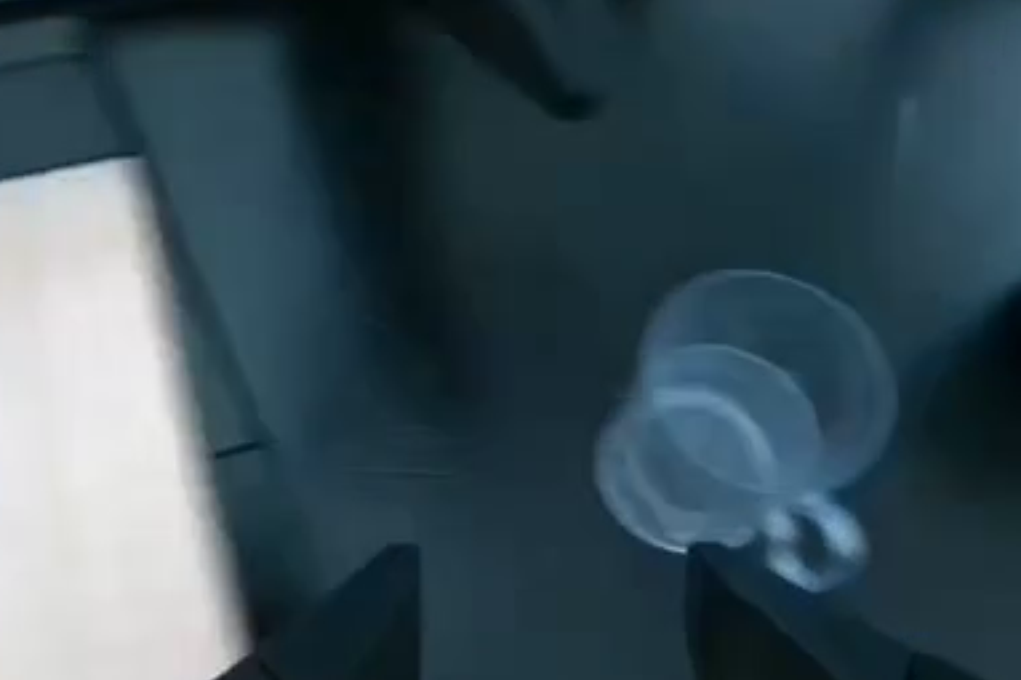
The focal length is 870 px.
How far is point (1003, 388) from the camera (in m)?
0.353
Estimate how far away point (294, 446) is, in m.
0.327
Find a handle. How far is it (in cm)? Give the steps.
Position in the image: (811, 540)
Edges: (792, 503), (833, 586)
Span in pixels = sqrt((833 - 792)^2 + (586 - 503)^2) = 93 px
Real span: about 3.4 cm
Distance from the camera = focal length * real span / span in pixels = 870 * 3.4 / 93 = 31.8 cm
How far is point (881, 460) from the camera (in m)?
0.338
